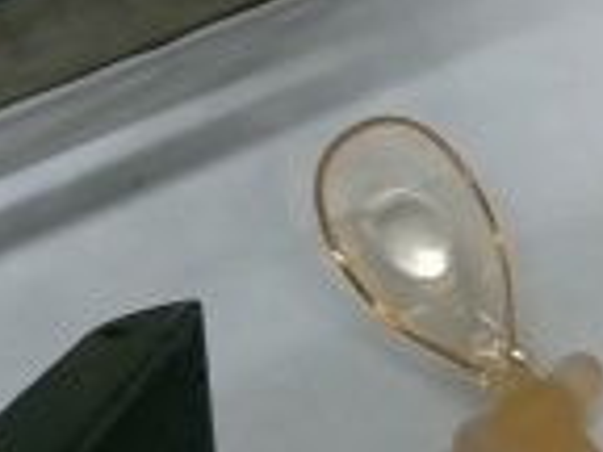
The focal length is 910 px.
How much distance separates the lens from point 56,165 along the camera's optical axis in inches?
6.77

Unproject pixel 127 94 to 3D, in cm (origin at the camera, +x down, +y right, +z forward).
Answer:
(-2.4, -3.0, 17.6)

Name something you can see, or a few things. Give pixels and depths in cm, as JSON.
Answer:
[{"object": "plastic spoon", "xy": [504, 391], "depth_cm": 14.6}]

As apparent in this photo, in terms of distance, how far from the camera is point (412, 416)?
150 mm

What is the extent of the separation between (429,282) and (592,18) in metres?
0.063

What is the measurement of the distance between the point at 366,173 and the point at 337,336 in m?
0.031

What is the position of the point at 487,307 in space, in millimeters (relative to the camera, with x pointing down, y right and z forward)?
(14, 33, 156)

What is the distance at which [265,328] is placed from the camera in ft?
0.519

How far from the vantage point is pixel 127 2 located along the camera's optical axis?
0.529ft

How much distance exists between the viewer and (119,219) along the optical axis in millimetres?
168

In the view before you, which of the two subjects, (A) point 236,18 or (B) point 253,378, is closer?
(B) point 253,378

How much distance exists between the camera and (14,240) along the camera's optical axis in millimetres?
168

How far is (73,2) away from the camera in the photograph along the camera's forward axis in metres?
0.156

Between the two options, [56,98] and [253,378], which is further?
[56,98]

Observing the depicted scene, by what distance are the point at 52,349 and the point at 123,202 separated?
0.028 meters

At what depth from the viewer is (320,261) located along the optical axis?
161 mm

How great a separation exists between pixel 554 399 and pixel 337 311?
0.132 ft
